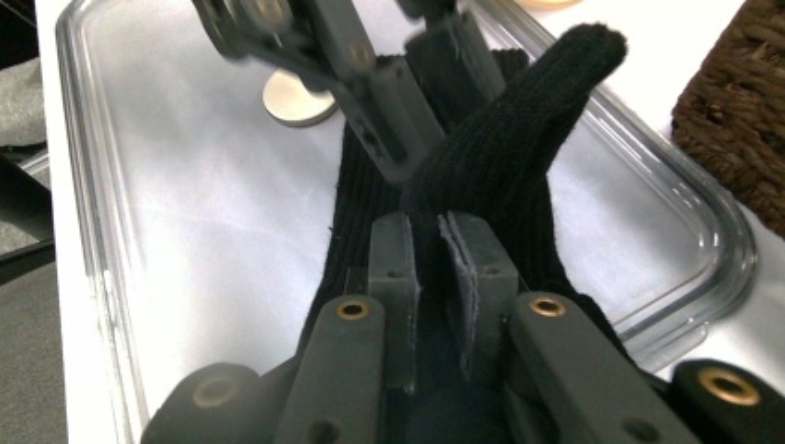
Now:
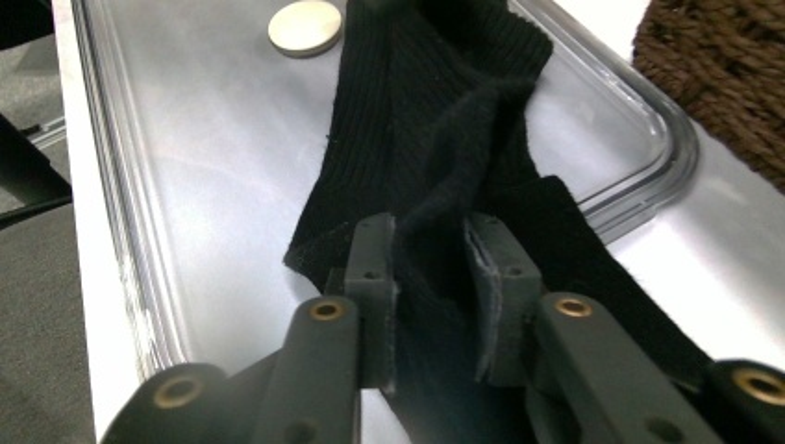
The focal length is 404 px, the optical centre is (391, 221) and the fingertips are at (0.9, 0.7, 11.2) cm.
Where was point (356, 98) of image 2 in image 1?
[362, 186]
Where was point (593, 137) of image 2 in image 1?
[634, 236]
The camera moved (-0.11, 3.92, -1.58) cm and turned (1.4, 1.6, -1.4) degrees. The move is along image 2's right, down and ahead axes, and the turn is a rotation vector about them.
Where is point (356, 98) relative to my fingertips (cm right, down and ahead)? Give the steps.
In image 1: (362, 186)
Lens distortion: small
Corrected for the turn = (362, 186) rotated by (-1.4, -1.6, 1.4) degrees = (351, 195)
Shift in y = 195 - 98 = 97 px
Pixels from centre = 195 - 221 = -26 px
Depth = (focal length * move down - pixels from centre * move ahead) / shift = (404 * 3.92 - (-26) * (-1.58)) / 97 = (1583.68 - 41.08) / 97 = 1542.6 / 97 = 15.9 cm
Right of the camera = (x - centre x) * depth / focal length = (356 - 391) * 15.9 / 404 = -1.4 cm
Down from the camera = (y - centre y) * depth / focal length = (98 - 221) * 15.9 / 404 = -4.8 cm
Offset = (right, down, depth) - fingertips = (-1.4, -4.8, 15.9) - (0.9, 0.7, 11.2) = (-2.3, -5.5, 4.7) cm
Between the fingers? no
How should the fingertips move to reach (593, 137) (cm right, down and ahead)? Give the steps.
In image 1: (634, 236)
Lens distortion: small
Corrected for the turn = (634, 236) rotated by (-1.4, -1.6, 1.4) degrees = (619, 251)
Shift in y = 251 - 137 = 114 px
Pixels from centre = 251 - 221 = 30 px
Depth = (focal length * move down - pixels from centre * move ahead) / shift = (404 * 3.92 - 30 * (-1.58)) / 114 = (1583.68 - (-47.4)) / 114 = 1631.08 / 114 = 14.3 cm
Right of the camera = (x - centre x) * depth / focal length = (593 - 391) * 14.3 / 404 = 7.2 cm
Down from the camera = (y - centre y) * depth / focal length = (137 - 221) * 14.3 / 404 = -3.0 cm
Offset = (right, down, depth) - fingertips = (7.2, -3.0, 14.3) - (0.9, 0.7, 11.2) = (6.3, -3.7, 3.1) cm
Between the fingers? no
